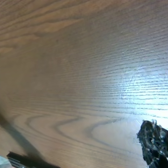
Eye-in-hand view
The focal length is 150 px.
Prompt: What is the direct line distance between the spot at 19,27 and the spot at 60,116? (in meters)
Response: 0.216 m

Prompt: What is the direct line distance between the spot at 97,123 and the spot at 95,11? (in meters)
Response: 0.201 m

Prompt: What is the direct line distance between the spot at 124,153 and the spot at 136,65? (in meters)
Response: 0.181 m

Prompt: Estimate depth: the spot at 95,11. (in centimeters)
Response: 21.9 cm

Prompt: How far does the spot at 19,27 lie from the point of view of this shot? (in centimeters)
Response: 29.4 cm

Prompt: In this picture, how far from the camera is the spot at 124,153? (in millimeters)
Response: 311 mm

